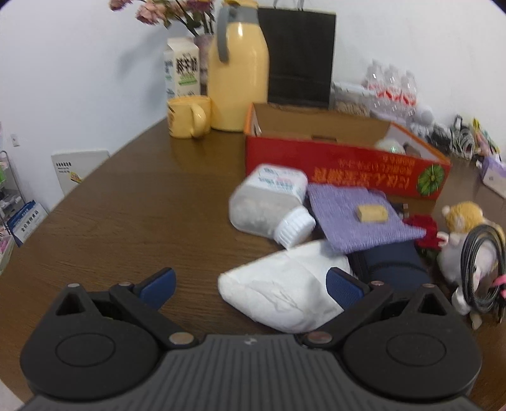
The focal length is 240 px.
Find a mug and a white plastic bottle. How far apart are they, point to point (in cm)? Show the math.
Mug: pixel (188, 113), depth ≈ 43.5 cm
White plastic bottle: pixel (266, 206), depth ≈ 21.4 cm
Offset across the image ≈ 23.7 cm
Depth offset = 43.5 - 21.4 = 22.1 cm
Distance = sqrt(offset across the image^2 + depth offset^2) = sqrt(23.7^2 + 22.1^2) = 32.4 cm
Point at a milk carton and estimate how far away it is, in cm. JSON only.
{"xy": [182, 53], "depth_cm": 47.3}
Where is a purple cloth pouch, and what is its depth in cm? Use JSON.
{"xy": [334, 206], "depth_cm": 25.7}
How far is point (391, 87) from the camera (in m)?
0.572
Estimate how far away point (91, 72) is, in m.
0.645
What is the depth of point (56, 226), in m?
0.231
